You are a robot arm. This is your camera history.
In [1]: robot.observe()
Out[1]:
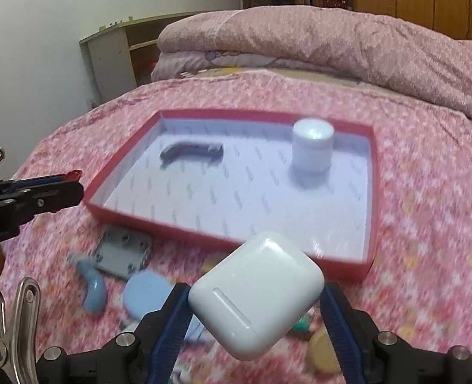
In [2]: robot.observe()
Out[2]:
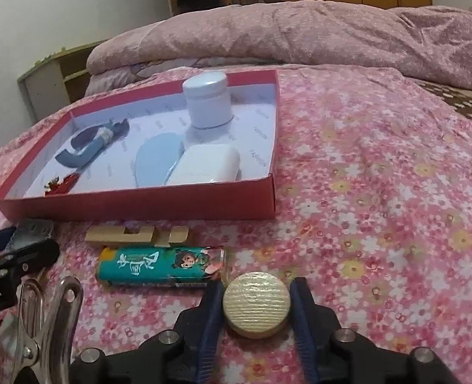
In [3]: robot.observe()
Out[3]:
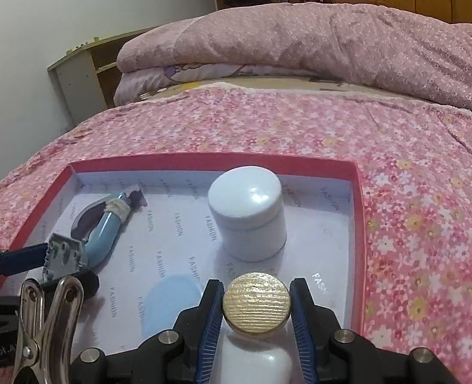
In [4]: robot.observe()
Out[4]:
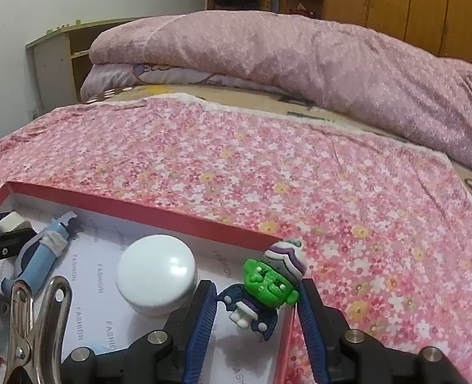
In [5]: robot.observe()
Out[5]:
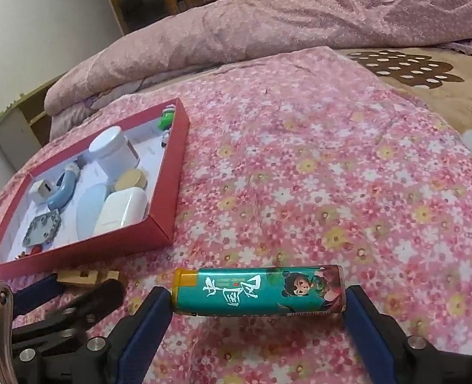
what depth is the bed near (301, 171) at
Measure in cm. approximately 17.8 centimeters
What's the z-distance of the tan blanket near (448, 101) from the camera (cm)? approximately 23.1 centimeters
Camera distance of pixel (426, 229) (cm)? approximately 12.5 centimeters
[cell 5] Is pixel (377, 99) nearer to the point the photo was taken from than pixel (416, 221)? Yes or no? no
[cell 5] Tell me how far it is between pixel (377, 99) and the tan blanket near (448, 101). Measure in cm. approximately 11.6 centimeters
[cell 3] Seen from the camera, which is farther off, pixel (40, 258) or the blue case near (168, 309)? pixel (40, 258)
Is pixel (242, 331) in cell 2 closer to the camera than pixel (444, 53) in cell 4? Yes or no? yes
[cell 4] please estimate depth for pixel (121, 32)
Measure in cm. approximately 66.7 centimeters
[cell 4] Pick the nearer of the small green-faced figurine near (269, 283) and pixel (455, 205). the small green-faced figurine near (269, 283)
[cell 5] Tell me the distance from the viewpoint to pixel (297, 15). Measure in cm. approximately 56.3 centimeters
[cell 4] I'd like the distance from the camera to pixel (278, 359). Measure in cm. approximately 10.4 centimeters
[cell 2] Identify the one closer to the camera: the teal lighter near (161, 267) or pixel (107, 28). the teal lighter near (161, 267)
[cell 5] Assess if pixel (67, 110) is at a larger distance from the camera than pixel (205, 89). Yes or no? yes
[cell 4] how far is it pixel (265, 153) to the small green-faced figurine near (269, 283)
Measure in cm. approximately 21.3 centimeters
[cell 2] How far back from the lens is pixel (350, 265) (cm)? approximately 12.2 centimeters
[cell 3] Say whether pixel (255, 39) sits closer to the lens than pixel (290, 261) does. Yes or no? no
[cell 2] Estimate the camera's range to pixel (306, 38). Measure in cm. approximately 60.1 centimeters
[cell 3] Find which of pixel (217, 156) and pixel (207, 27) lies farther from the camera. pixel (207, 27)
